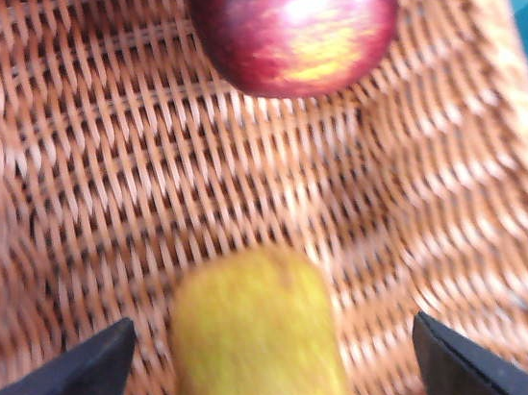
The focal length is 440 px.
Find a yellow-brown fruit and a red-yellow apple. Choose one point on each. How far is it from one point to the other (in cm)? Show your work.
Yellow-brown fruit: at (260, 353), depth ~ 11.6 cm
Red-yellow apple: at (293, 35), depth ~ 12.5 cm
Offset in the image plane ~ 8.9 cm
Depth offset = 12.5 - 11.6 = 0.9 cm
Straight-line distance = sqrt(offset in the image plane**2 + depth offset**2) = sqrt(8.9**2 + 0.9**2) = 8.9 cm
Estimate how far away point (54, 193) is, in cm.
15.7
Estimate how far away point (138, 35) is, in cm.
16.6
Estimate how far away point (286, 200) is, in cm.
17.2
